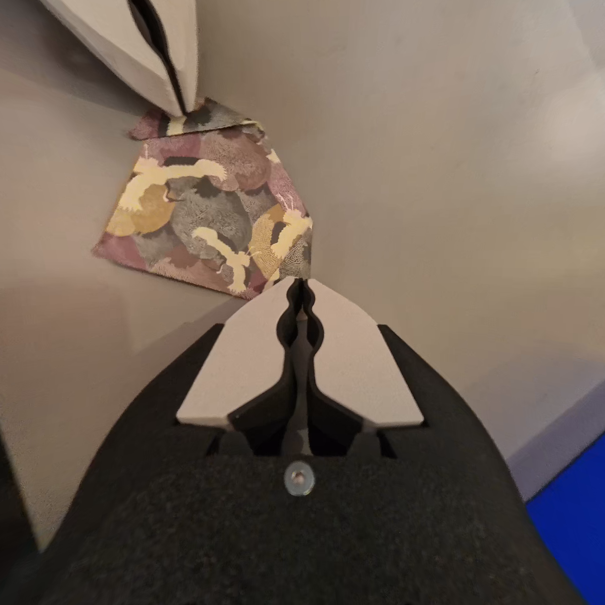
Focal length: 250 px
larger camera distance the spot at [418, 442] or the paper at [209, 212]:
the paper at [209, 212]
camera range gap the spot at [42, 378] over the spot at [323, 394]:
1.7 inches
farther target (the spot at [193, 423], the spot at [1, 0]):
the spot at [1, 0]
